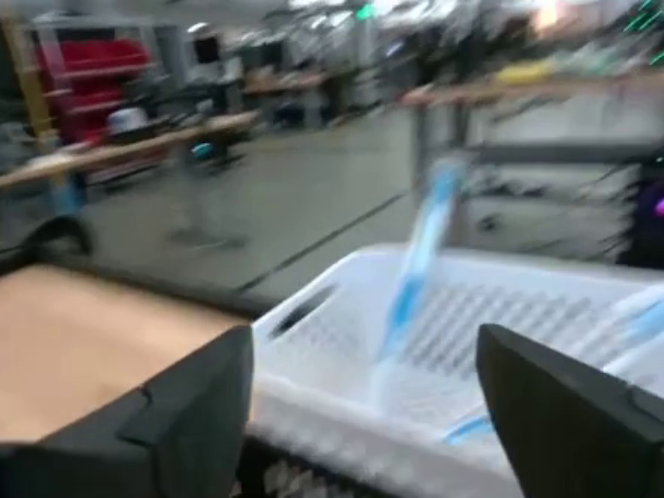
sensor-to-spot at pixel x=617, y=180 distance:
230 cm.
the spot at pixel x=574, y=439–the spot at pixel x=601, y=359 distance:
21 cm.
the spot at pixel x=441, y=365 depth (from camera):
31 cm.
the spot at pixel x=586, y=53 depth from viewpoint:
231 cm.
